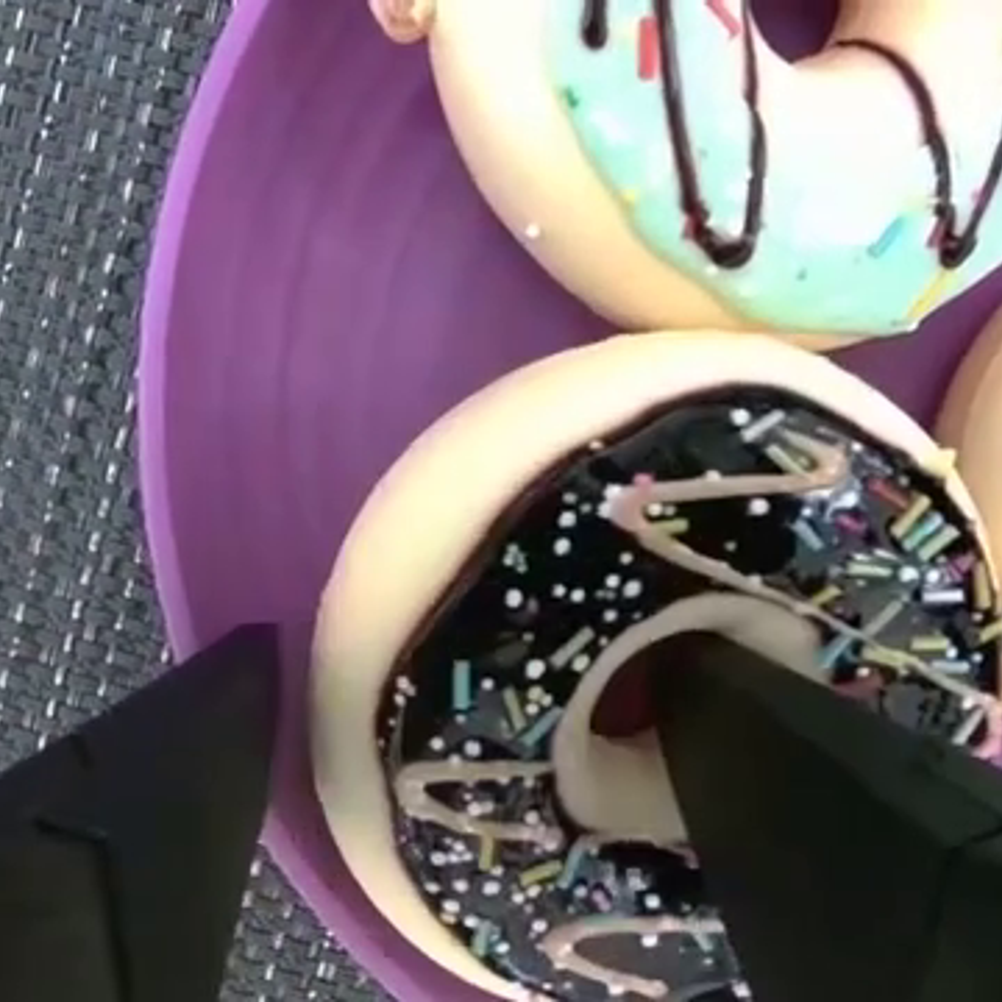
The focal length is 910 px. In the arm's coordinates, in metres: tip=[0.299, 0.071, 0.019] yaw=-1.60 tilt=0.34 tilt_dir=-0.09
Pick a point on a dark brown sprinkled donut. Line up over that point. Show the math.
Dark brown sprinkled donut: at (455, 599)
Where the gripper would land: (474, 667)
Offset right in the picture ≈ -0.004 m
Offset up in the picture ≈ 0.011 m
Picture right, in the arm's axes = (cos(yaw), sin(yaw)) = (cos(-1.60), sin(-1.60)) = (-0.029, -1.000)
Picture up, in the arm's axes = (-sin(yaw), cos(yaw)) = (1.000, -0.029)
Move = offset right × picture right + offset up × picture up = -0.004 × (-0.029, -1.000) + 0.011 × (1.000, -0.029) = (0.011, 0.004) m
New position = tip + move = (0.299, 0.071) + (0.011, 0.004) = (0.310, 0.075) m
Distance to move = √(0.011² + 0.004²) = 0.012 m
Lined up to begin with (within 0.02 m)? 0.012 < 0.02, so yes
